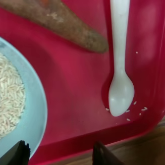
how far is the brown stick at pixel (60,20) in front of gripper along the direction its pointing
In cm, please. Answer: 6.1cm.
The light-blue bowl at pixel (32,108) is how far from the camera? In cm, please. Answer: 13.6cm.
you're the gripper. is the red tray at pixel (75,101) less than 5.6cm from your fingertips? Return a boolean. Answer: False
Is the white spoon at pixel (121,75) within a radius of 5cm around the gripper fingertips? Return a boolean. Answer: False
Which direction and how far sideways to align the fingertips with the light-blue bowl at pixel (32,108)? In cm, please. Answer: Left 2.2cm.
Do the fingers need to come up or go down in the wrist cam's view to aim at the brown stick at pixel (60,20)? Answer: Up.
